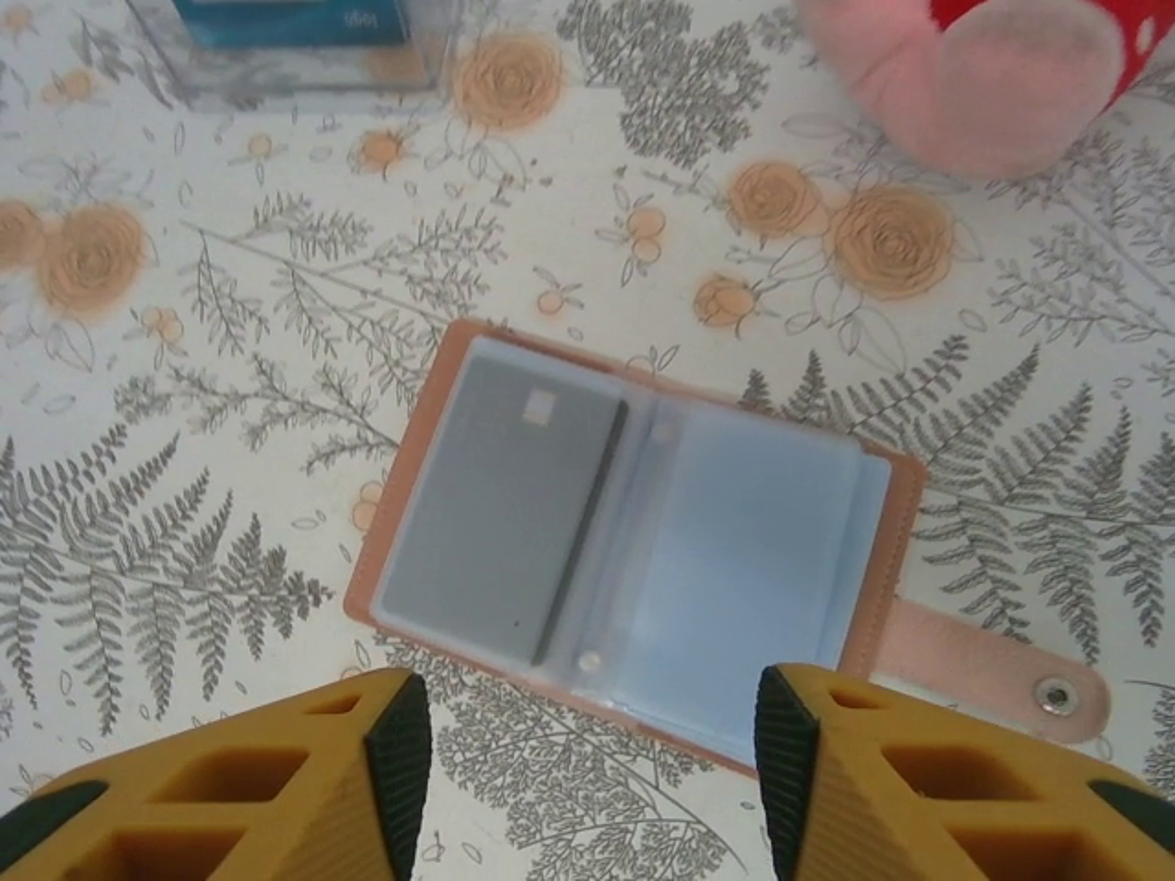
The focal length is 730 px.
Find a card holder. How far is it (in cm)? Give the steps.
Location: (617, 540)
Opposite edges: (392, 473), (1108, 704)
Apparent span = √((1108 − 392)² + (704 − 473)²) = 752 px
True span ≈ 22.2 cm
Depth = focal length × true span ÷ apparent span = 730 × 22.2 ÷ 752 = 21.6 cm
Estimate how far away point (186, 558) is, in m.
0.247
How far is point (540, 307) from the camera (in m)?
0.247
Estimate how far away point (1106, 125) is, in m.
0.232
